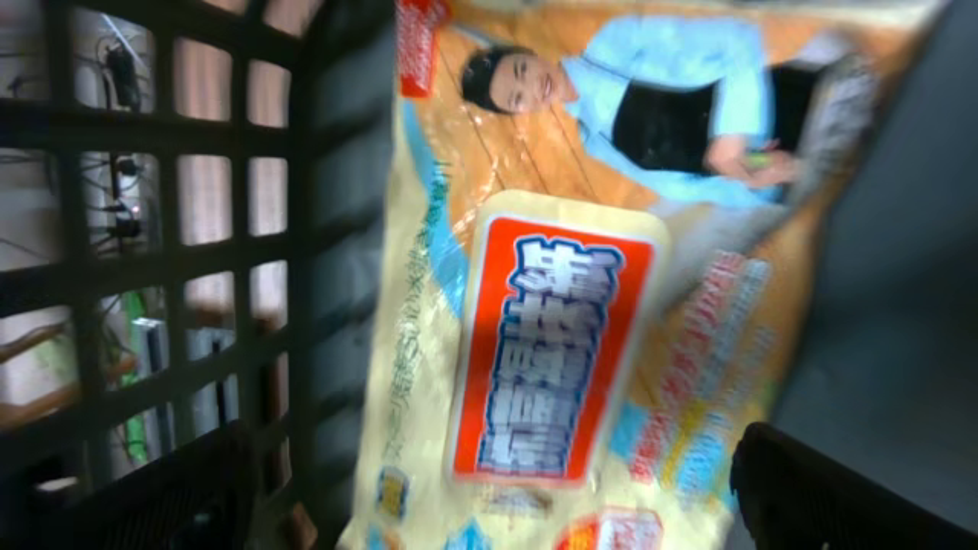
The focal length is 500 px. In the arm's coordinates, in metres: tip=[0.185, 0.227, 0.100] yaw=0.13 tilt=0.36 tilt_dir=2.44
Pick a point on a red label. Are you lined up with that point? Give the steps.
Red label: pixel (552, 323)
Going straight down, the gripper lands at: (530, 363)
Offset right in the image ≈ 0.006 m
Offset up in the image ≈ 0.013 m
Image right, in the arm's axes = (cos(yaw), sin(yaw)) = (cos(0.13), sin(0.13)) = (0.992, 0.130)
Image up, in the arm's axes = (-sin(yaw), cos(yaw)) = (-0.130, 0.992)
Move = offset right × image right + offset up × image up = 0.006 × (0.992, 0.130) + 0.013 × (-0.130, 0.992) = (0.004, 0.014) m
Goal = tip + move = (0.185, 0.227) + (0.004, 0.014) = (0.189, 0.241) m
Distance to move = √(0.004² + 0.014²) = 0.015 m
Lined up (within 0.02 m)? 0.015 < 0.02, so yes
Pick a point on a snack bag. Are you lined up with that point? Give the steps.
Snack bag: pixel (674, 113)
Going straight down, the gripper lands at: (530, 363)
Offset right in the image ≈ 0.034 m
Offset up in the image ≈ 0.067 m
Image right, in the arm's axes = (cos(yaw), sin(yaw)) = (cos(0.13), sin(0.13)) = (0.992, 0.130)
Image up, in the arm's axes = (-sin(yaw), cos(yaw)) = (-0.130, 0.992)
Move = offset right × image right + offset up × image up = 0.034 × (0.992, 0.130) + 0.067 × (-0.130, 0.992) = (0.025, 0.071) m
Goal = tip + move = (0.185, 0.227) + (0.025, 0.071) = (0.210, 0.298) m
Distance to move = √(0.025² + 0.071²) = 0.075 m
Lined up (within 0.02 m)? 0.075 ≥ 0.02, so no
